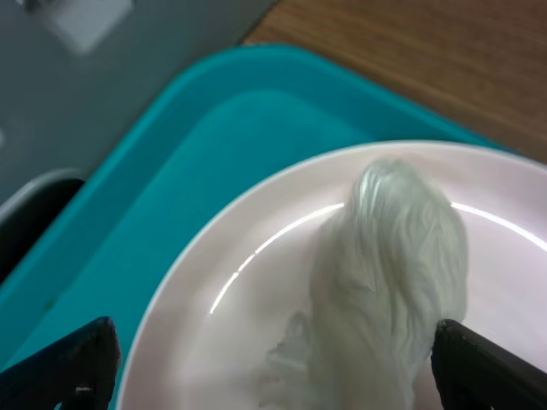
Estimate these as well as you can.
From the camera, how far is pixel <381, 164>? Measure in cm. Round it. Spell it out.

fourteen centimetres

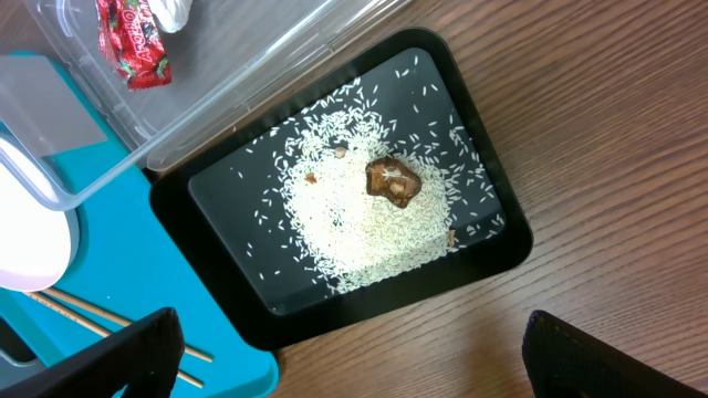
From the camera, how far is pixel <218, 313>? Measure in cm. Round it. Spell it out.

thirty-eight centimetres

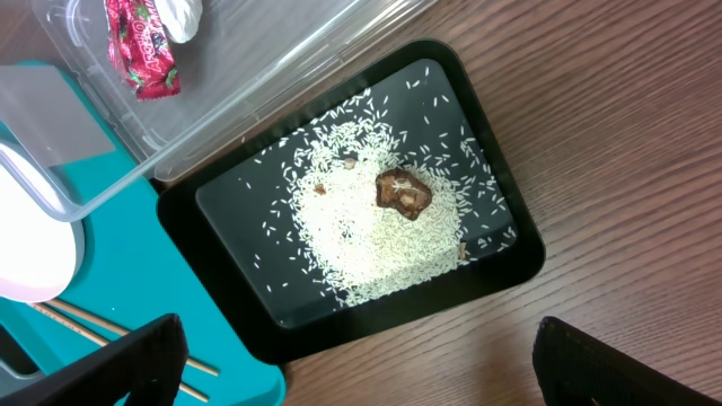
From the camera, how far is pixel <672, 280>? Measure in cm. Round it. Spell it out.

twenty-eight centimetres

